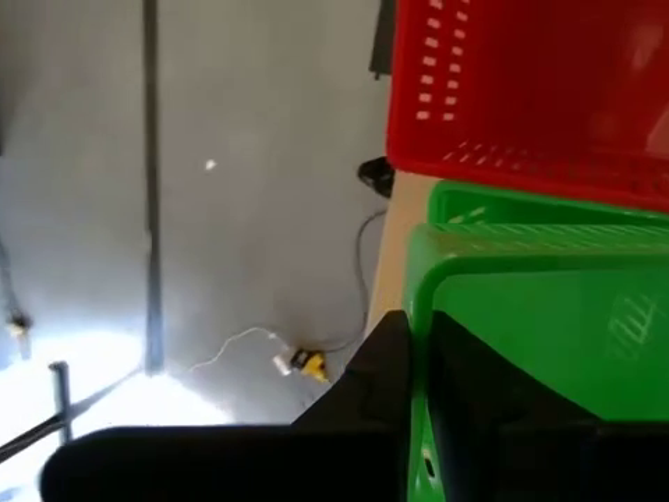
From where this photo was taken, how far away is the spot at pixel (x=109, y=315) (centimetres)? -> 222.4 centimetres
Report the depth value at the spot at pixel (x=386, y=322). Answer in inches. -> 3.8 inches
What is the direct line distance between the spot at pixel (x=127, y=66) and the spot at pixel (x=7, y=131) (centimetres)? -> 86.7 centimetres
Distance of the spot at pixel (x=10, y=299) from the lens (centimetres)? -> 261.5 centimetres
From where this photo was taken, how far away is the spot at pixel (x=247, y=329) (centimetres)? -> 180.4 centimetres
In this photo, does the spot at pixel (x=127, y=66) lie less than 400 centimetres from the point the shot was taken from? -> yep
